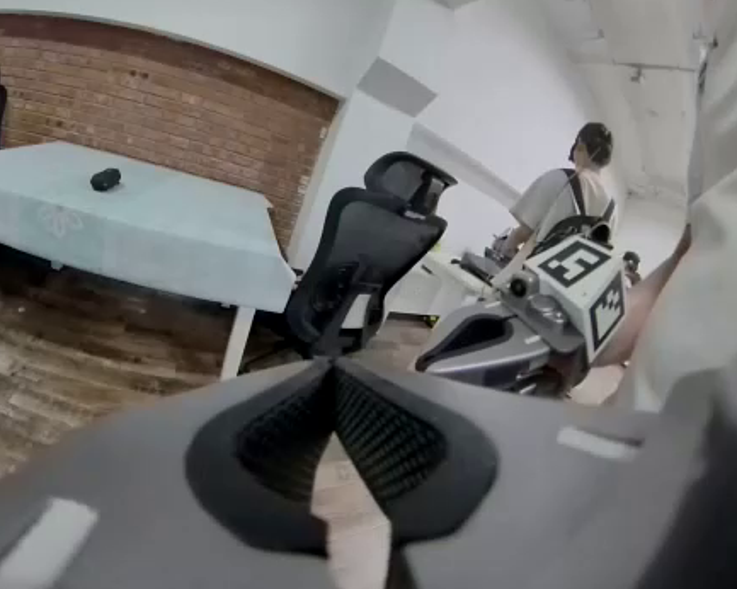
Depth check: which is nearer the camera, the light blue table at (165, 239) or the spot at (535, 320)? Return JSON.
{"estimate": "spot at (535, 320)"}
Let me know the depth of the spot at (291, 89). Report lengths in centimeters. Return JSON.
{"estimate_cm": 104.6}
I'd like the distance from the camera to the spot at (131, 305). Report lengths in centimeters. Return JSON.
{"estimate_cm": 107.2}
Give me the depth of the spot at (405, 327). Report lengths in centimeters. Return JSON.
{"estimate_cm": 238.7}
